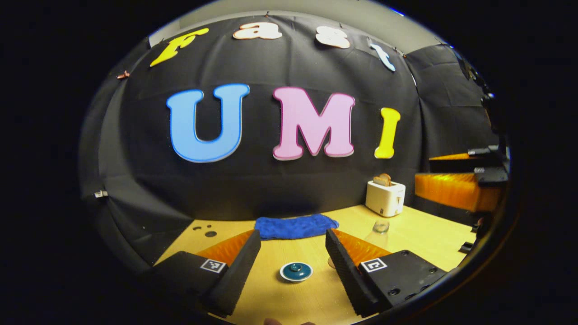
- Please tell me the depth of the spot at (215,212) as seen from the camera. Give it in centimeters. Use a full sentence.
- The distance between the lens and the spot at (215,212) is 57.0 cm.
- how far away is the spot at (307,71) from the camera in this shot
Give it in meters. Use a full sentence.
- The z-distance from the camera to the spot at (307,71) is 0.475 m.
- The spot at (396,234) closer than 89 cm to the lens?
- yes
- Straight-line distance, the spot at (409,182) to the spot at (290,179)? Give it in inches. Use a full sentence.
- The distance from the spot at (409,182) to the spot at (290,179) is 31.1 in.
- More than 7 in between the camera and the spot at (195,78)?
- yes
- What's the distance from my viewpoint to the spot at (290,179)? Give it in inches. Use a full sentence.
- The spot at (290,179) has a depth from the camera of 22.3 in.
